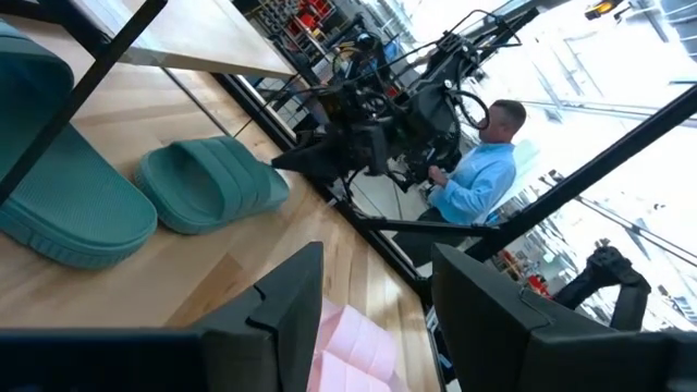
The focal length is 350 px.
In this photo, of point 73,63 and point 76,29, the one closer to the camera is point 76,29.
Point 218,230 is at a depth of 357 millimetres.
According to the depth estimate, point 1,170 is 196 millimetres from the camera.
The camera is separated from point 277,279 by 78 millimetres.
